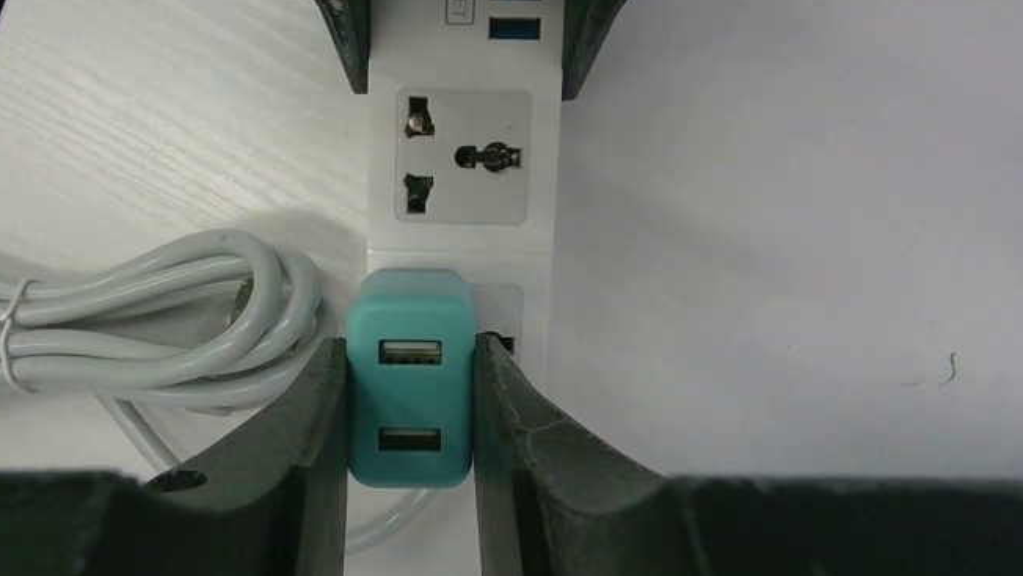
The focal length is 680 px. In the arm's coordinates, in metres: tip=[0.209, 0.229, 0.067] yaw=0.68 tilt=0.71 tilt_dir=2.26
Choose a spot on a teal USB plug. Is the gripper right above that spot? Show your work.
Teal USB plug: at (411, 316)
Where the gripper would land: (412, 348)
Error right in the image ≈ 0.000 m
Error up in the image ≈ 0.011 m
Image right, in the arm's axes = (cos(yaw), sin(yaw)) = (cos(0.68), sin(0.68)) = (0.778, 0.629)
Image up, in the arm's axes = (-sin(yaw), cos(yaw)) = (-0.629, 0.778)
Move = error right × image right + error up × image up = 0.000 × (0.778, 0.629) + 0.011 × (-0.629, 0.778) = (-0.007, 0.009) m
Goal = tip + move = (0.209, 0.229) + (-0.007, 0.009) = (0.202, 0.238) m
Length of the move = √((-0.007)² + 0.009²) = 0.011 m
Lined up (within 0.02 m)? 0.011 < 0.02, so yes
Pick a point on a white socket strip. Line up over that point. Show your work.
White socket strip: at (466, 30)
Where the gripper would land: (412, 348)
Error right in the image ≈ 0.012 m
Error up in the image ≈ 0.071 m
Image right, in the arm's axes = (cos(yaw), sin(yaw)) = (cos(0.68), sin(0.68)) = (0.778, 0.629)
Image up, in the arm's axes = (-sin(yaw), cos(yaw)) = (-0.629, 0.778)
Move = error right × image right + error up × image up = 0.012 × (0.778, 0.629) + 0.071 × (-0.629, 0.778) = (-0.035, 0.063) m
Goal = tip + move = (0.209, 0.229) + (-0.035, 0.063) = (0.174, 0.292) m
Length of the move = √((-0.035)² + 0.063²) = 0.072 m
Lined up to begin with (within 0.02 m)? 0.072 ≥ 0.02, so no
